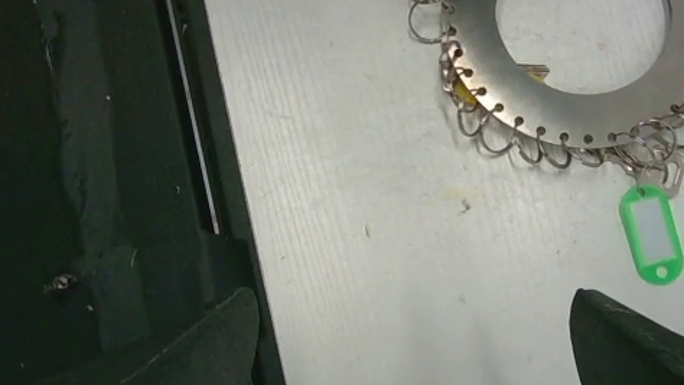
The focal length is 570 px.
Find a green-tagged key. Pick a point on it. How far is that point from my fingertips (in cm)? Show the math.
Where the fingertips would meet: pixel (411, 303), depth ~ 14.9 cm
Green-tagged key: pixel (645, 208), depth ~ 27.5 cm
Ahead = object depth - fingertip depth = 27.5 - 14.9 = 12.6 cm
Right of the fingertips ~ 11.1 cm
Down from the fingertips ~ -3.0 cm
Distance = sqrt(ahead**2 + right**2 + down**2) = sqrt(12.6**2 + 11.1**2 + (-3.0)**2) = 17.1 cm
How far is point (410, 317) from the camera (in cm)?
27.7
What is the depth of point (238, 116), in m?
0.292
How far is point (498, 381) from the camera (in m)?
0.272
